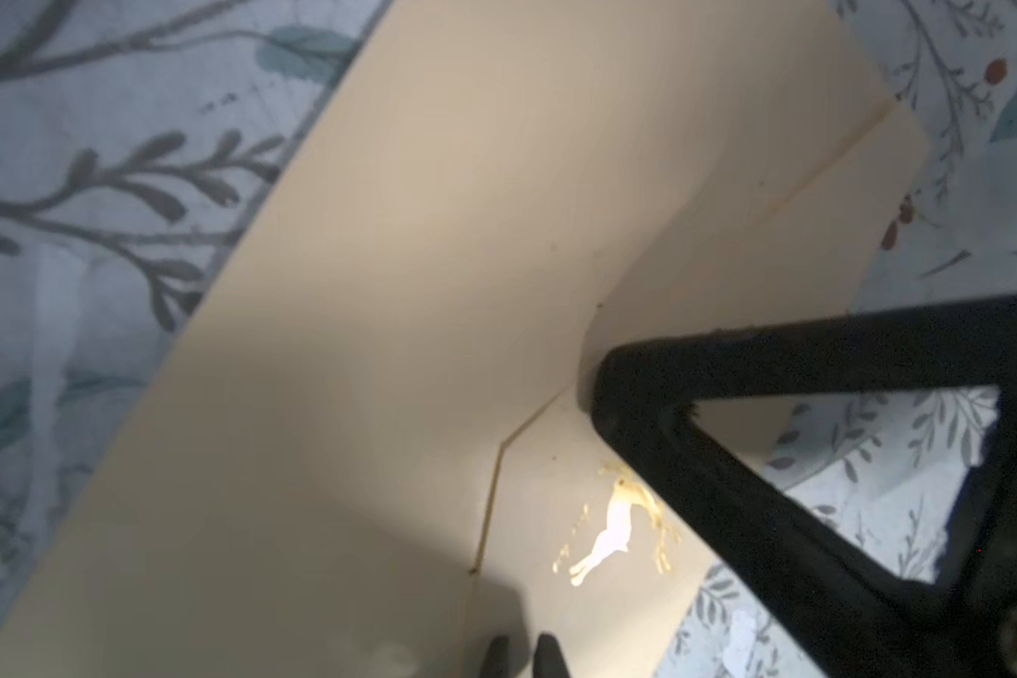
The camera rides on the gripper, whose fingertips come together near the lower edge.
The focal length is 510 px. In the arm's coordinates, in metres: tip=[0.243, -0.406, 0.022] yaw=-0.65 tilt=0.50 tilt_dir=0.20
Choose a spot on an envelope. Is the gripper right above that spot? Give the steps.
Envelope: pixel (423, 233)
Where the gripper would land: (507, 652)
Offset right in the image ≈ -0.016 m
Offset up in the image ≈ 0.073 m
Image right, in the arm's axes = (cos(yaw), sin(yaw)) = (cos(-0.65), sin(-0.65)) = (0.796, -0.605)
Image up, in the arm's axes = (-sin(yaw), cos(yaw)) = (0.605, 0.796)
Move = offset right × image right + offset up × image up = -0.016 × (0.796, -0.605) + 0.073 × (0.605, 0.796) = (0.031, 0.068) m
Goal = tip + move = (0.243, -0.406) + (0.031, 0.068) = (0.274, -0.338) m
Length of the move = √(0.031² + 0.068²) = 0.075 m
Lined up (within 0.02 m)? 0.075 ≥ 0.02, so no
